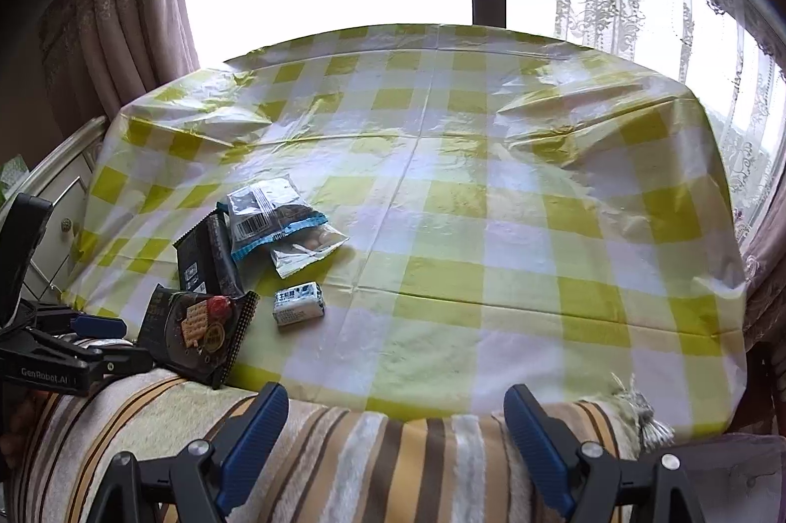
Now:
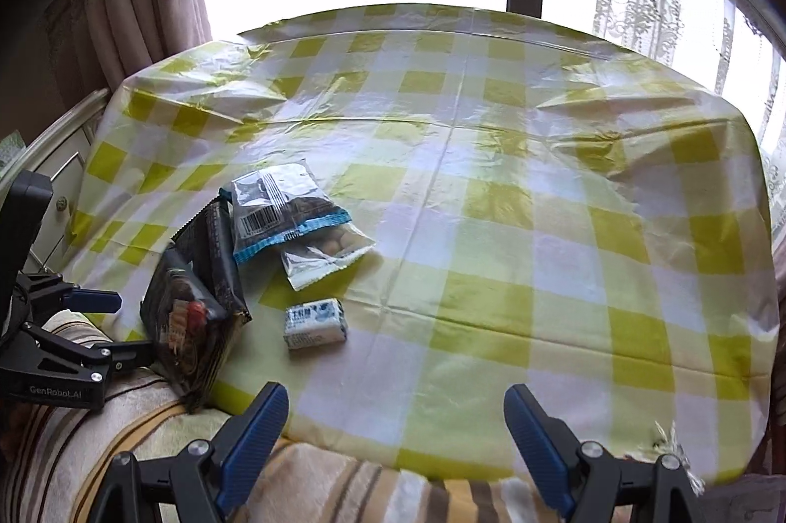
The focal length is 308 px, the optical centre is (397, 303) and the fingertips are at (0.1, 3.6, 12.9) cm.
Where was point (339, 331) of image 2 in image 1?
[318, 306]
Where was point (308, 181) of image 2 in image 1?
[291, 192]
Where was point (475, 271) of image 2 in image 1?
[433, 255]
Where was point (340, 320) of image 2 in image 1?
[318, 297]
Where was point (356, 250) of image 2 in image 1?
[332, 245]
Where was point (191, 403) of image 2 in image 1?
[196, 374]
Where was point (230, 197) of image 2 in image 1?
[226, 209]
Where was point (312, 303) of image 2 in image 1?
[296, 286]
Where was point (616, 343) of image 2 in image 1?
[565, 306]
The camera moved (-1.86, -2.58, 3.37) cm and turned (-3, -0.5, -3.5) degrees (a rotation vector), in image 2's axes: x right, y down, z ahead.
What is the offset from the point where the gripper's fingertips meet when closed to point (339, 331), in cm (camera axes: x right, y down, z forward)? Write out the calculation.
Match in image 1: (318, 306)
Lens distortion: small
With the camera's turn undone = (318, 306) rotated by (3, 0.5, 3.5) degrees = (321, 285)
Disparity in y = 285 - 331 = -46 px
Pixels from centre = 285 - 303 = -18 px
Depth = (focal length · move down - pixels from centre · move ahead) / disparity = (308 · (-2.58) - (-18) · 3.37) / (-46) = (-794.64 - (-60.66)) / (-46) = -733.98 / (-46) = 16.0 cm
Right of the camera = (x - centre x) · depth / focal length = (339 - 397) · 16.0 / 308 = -3.0 cm
Down from the camera = (y - centre y) · depth / focal length = (331 - 303) · 16.0 / 308 = 1.5 cm
From the fingertips = (right, down, depth) - fingertips = (-3.0, 1.5, 16.0) - (0.1, 3.6, 12.9) = (-3.1, -2.1, 3.1) cm
Between the fingers? no
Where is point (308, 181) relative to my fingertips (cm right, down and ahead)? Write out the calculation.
Match in image 1: (291, 192)
Lens distortion: too large to triangulate
Depth by eye ≈ 20.6 cm
Right of the camera ≈ -6.5 cm
Down from the camera ≈ -8.9 cm
From the fingertips = (right, down, depth) - fingertips = (-6.5, -8.9, 20.6) - (0.1, 3.6, 12.9) = (-6.6, -12.5, 7.7) cm
Between the fingers? no
